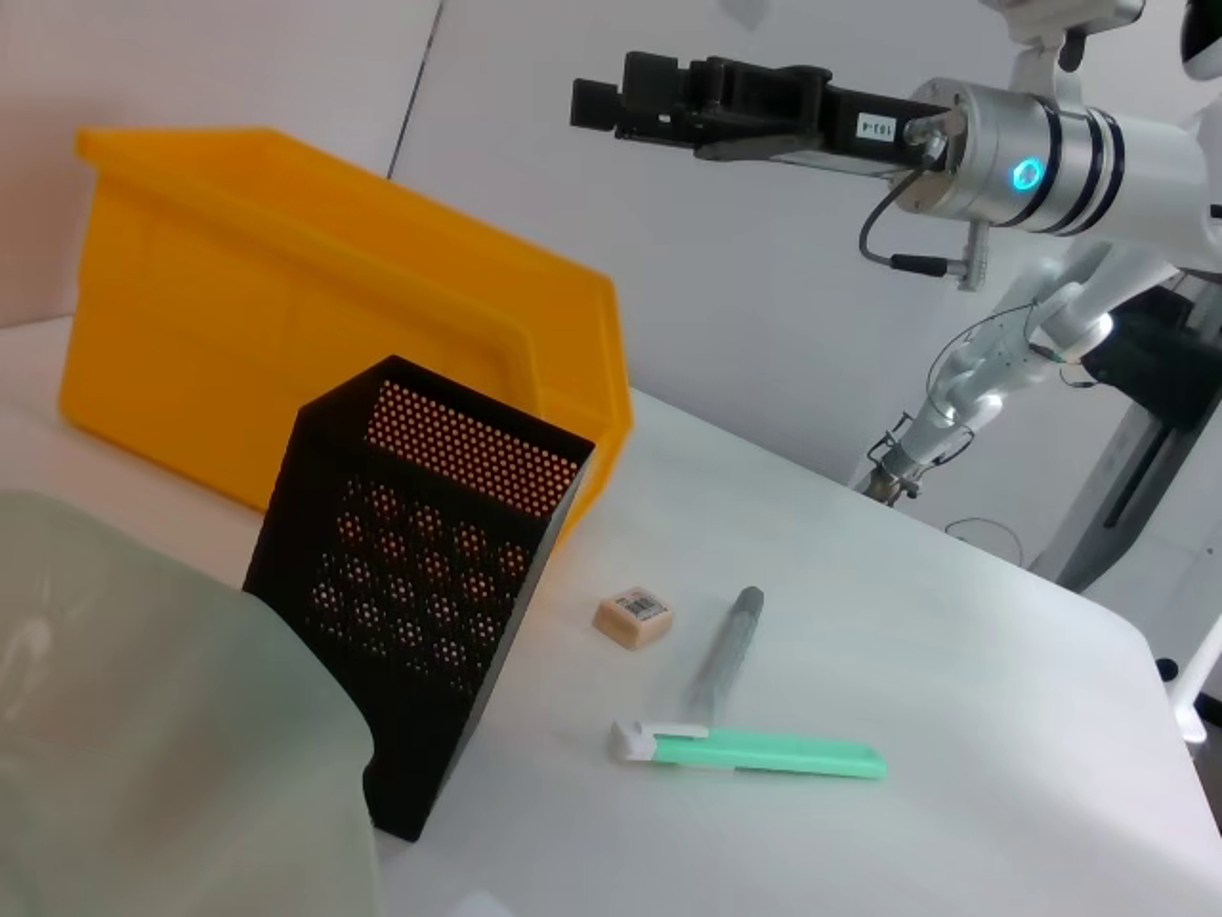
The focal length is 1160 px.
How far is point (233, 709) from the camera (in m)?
0.300
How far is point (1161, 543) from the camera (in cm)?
195.9
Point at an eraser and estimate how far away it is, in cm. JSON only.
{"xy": [634, 616], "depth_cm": 48.7}
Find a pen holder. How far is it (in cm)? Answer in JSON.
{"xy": [422, 497], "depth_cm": 30.3}
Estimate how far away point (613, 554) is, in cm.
56.6
